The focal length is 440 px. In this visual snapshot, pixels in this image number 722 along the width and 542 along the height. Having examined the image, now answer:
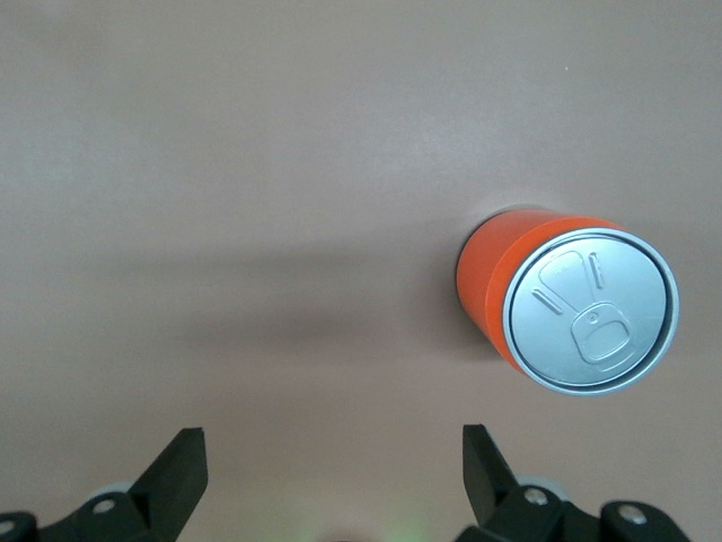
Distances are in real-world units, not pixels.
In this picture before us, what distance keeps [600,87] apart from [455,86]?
0.188 metres

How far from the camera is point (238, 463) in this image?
2.228ft

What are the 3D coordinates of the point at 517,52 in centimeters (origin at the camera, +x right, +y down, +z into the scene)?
(19.7, -28.3, 55.6)

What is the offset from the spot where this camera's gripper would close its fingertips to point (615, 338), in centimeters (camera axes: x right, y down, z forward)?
(25.4, 0.3, 25.5)

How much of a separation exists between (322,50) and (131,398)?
1.896 ft

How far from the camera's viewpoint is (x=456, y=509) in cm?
67.9

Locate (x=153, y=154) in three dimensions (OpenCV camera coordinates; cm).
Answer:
(-29.0, -16.4, 59.9)

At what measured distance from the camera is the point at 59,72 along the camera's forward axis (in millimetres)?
584

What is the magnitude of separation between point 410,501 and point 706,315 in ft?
1.678

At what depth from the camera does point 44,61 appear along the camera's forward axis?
0.583 m

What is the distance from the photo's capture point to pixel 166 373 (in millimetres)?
656

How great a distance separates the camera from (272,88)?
0.577m

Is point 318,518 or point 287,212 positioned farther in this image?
point 318,518

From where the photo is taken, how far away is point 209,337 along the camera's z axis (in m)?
0.644

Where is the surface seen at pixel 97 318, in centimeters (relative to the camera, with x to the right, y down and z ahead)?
(-39.6, 6.9, 64.4)

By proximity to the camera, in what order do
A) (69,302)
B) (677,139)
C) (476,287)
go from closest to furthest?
(476,287)
(677,139)
(69,302)

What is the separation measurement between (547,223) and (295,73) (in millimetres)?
373

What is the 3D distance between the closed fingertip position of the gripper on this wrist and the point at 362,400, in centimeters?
50.5

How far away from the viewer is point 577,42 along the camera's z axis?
552 mm

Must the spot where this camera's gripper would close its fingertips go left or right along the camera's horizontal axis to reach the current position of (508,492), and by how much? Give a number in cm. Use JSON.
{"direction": "right", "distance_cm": 4.9}

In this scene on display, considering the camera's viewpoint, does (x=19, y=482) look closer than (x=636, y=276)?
No

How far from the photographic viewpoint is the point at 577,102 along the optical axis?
0.565 metres

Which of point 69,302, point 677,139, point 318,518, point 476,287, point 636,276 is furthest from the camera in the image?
point 318,518

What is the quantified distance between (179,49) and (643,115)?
615mm

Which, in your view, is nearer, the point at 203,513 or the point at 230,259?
the point at 230,259

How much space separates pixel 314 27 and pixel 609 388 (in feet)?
1.792

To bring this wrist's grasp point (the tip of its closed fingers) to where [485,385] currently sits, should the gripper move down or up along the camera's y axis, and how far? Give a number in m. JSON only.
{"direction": "down", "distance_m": 0.106}
